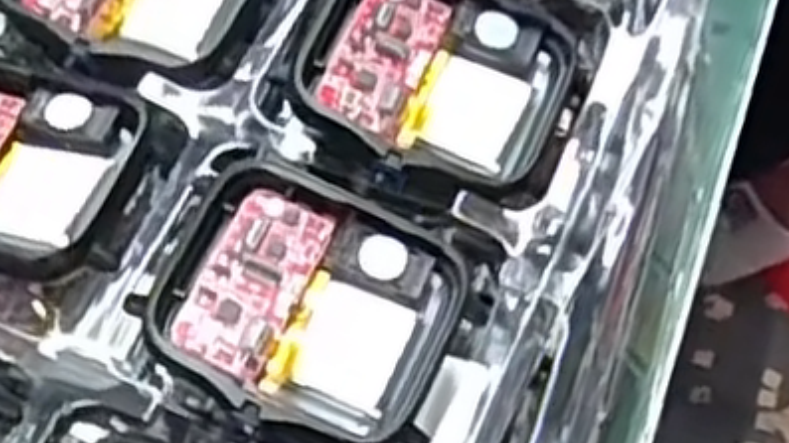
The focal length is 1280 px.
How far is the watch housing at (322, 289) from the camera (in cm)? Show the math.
Opposite edges: (178, 250), (440, 367)
Physical span ≈ 4.3 cm
Span in pixels = √((440 − 178)² + (367 − 250)²) = 287 px
Distance from the camera = focal length × physical span ÷ span in pixels = 1280 × 4.3 ÷ 287 = 19.2 cm
